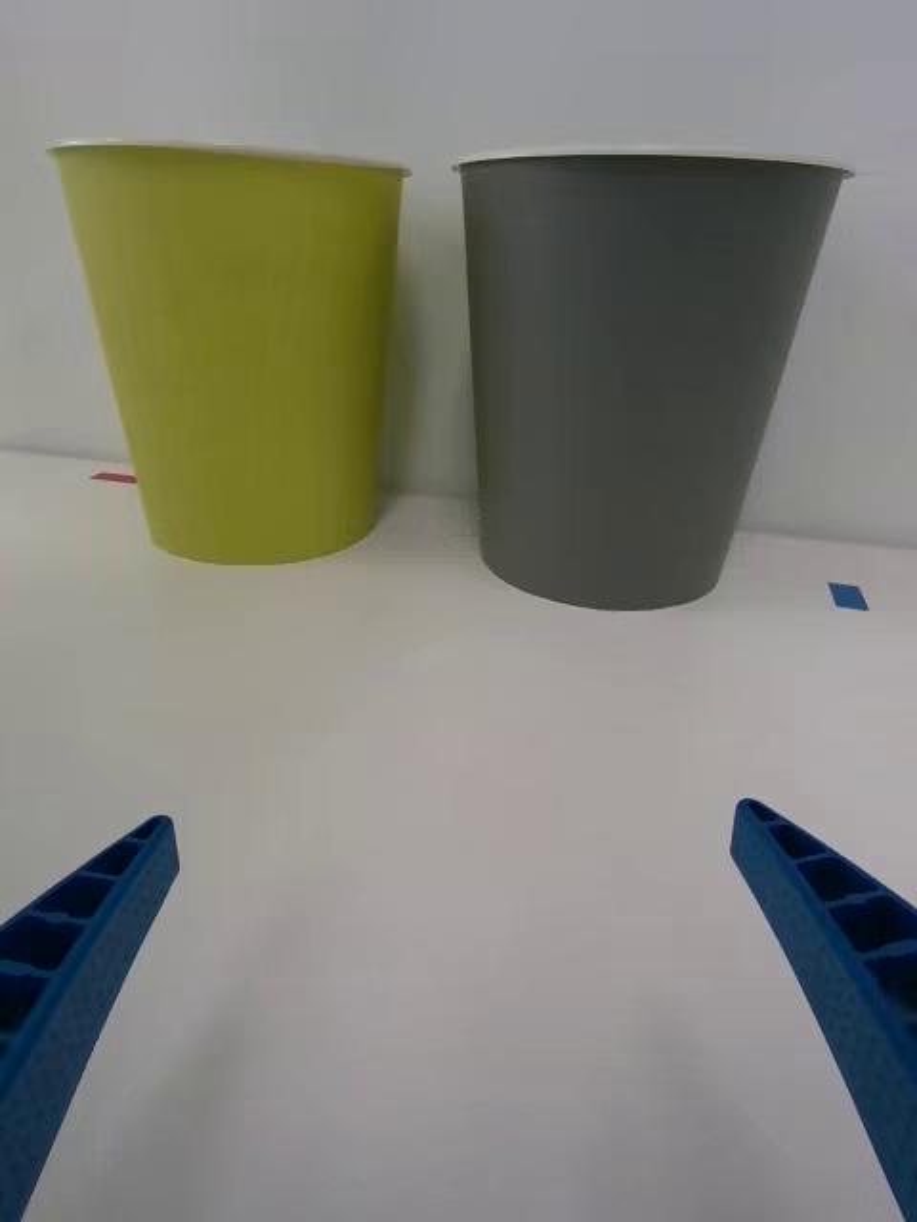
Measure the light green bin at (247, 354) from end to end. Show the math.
Actual span ≈ 23.1 cm
Edges: (196, 560), (230, 151)
Span in the image = √((230 - 196)² + (560 - 151)²) = 410 px
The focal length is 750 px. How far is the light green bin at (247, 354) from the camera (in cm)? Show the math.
Depth = focal length · actual span / span in the image = 750 · 23.1 / 410 = 42.3 cm
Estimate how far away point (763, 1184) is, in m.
0.17
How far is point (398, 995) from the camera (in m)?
0.21
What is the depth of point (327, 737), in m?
0.32
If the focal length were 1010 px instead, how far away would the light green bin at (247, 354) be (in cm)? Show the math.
Depth = focal length · actual span / span in the image = 1010 · 23.1 / 410 = 56.9 cm
